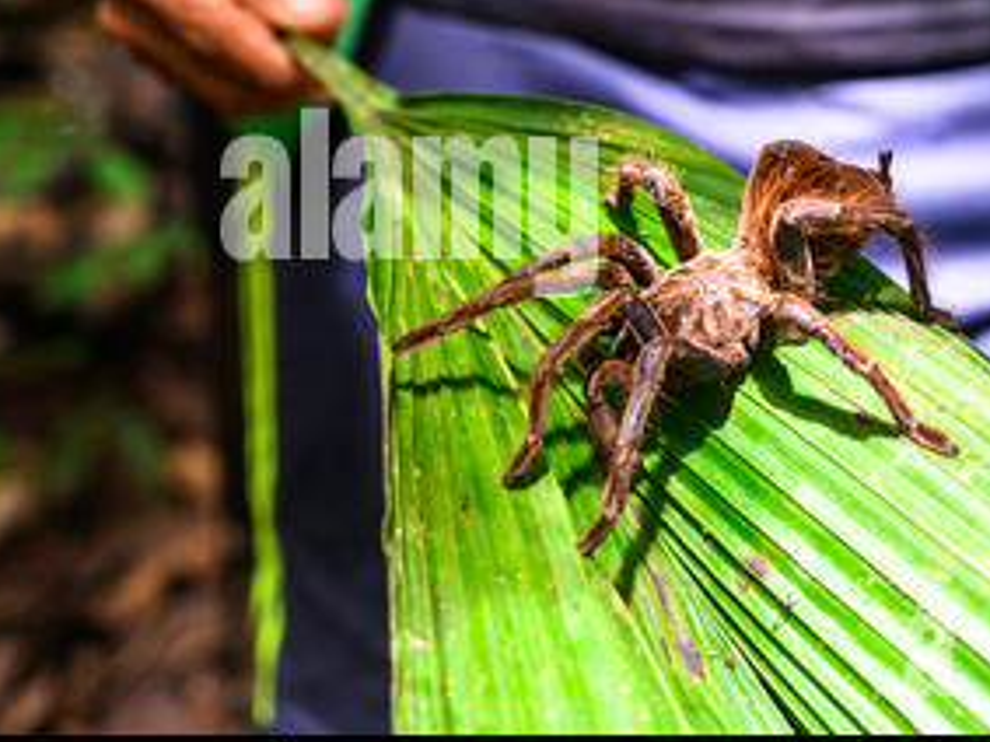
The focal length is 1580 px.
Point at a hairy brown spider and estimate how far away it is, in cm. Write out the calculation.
Pixel: (708, 299)
Opposite edges: (393, 348), (904, 215)
Apparent size = sqrt((904 - 393)**2 + (348 - 215)**2) = 528 px
Actual size ~ 16.0 cm
Depth = focal length * actual size / apparent size = 1580 * 16.0 / 528 = 47.9 cm
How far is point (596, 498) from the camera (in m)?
0.455
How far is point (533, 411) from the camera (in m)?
0.468
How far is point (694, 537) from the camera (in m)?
0.440
